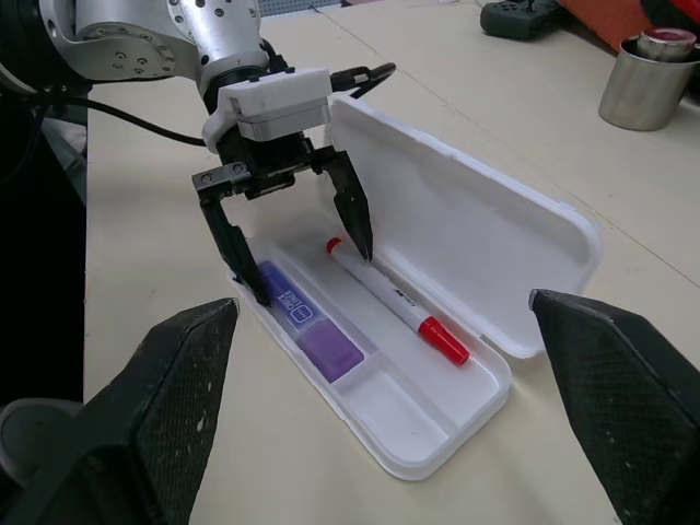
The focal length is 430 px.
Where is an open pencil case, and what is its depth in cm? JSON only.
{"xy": [515, 246], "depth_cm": 22.3}
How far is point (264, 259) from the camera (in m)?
0.310
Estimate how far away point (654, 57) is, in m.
0.407
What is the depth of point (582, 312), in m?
0.082
